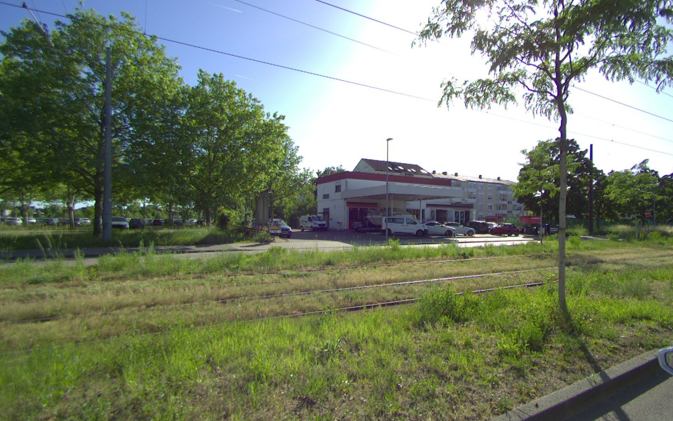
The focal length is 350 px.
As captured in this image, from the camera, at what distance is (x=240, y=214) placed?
34710 millimetres

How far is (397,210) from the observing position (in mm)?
40968

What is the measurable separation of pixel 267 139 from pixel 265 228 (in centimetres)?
912

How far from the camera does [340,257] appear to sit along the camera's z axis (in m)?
12.1

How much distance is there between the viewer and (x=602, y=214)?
53.4 meters

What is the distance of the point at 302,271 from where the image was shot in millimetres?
9107

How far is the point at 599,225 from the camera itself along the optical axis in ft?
167

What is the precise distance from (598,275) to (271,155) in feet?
83.0

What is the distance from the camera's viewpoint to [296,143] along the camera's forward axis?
70299mm

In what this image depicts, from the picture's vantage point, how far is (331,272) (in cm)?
834

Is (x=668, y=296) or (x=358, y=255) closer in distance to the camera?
(x=668, y=296)

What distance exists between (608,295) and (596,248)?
13093 mm

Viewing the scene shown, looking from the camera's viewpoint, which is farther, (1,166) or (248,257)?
(1,166)

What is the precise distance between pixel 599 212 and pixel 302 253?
193 ft

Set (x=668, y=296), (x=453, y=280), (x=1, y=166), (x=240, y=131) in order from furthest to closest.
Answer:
(x=240, y=131), (x=1, y=166), (x=453, y=280), (x=668, y=296)

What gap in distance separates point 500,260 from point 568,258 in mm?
3423

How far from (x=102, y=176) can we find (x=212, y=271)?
2359cm

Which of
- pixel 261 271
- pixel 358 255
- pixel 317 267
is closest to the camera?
pixel 261 271

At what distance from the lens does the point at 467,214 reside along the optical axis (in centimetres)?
5468

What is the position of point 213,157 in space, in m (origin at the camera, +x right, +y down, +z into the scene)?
(-11.76, -4.88, 33.20)

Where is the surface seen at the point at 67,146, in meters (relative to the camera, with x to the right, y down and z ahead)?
(-16.35, -3.74, 21.18)

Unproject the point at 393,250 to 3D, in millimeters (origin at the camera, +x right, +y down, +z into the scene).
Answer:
(2177, 1476, 13191)
